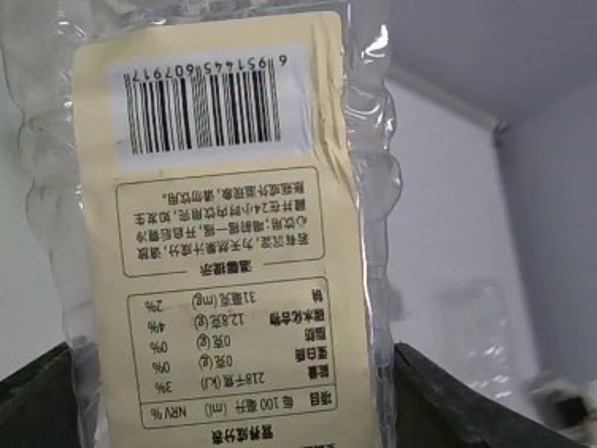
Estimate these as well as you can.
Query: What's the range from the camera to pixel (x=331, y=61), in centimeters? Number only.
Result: 11.9
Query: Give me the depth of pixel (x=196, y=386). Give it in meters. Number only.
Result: 0.115
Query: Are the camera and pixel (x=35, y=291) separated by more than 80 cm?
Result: no
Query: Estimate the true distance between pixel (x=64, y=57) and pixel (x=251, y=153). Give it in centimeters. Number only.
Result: 4.0
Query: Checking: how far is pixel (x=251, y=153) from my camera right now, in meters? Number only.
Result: 0.117
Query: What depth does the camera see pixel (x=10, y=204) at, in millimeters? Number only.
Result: 437
